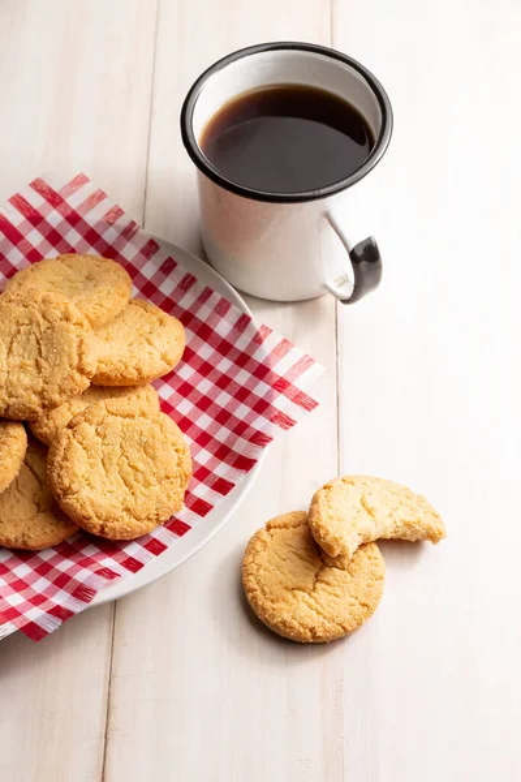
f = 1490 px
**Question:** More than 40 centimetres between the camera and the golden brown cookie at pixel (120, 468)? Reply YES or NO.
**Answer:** YES

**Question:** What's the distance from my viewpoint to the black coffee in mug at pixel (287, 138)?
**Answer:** 63.3 centimetres

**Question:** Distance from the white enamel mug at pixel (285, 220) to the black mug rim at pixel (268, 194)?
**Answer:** 2.0 centimetres

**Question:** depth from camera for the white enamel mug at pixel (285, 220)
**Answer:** 61.2 centimetres

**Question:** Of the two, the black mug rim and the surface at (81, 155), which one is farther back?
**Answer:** the surface at (81, 155)

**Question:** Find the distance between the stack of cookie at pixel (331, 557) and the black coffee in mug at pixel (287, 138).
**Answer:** 17.9 centimetres

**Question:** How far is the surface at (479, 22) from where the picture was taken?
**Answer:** 76.5 centimetres

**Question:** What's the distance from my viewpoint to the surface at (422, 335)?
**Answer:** 67.4 centimetres

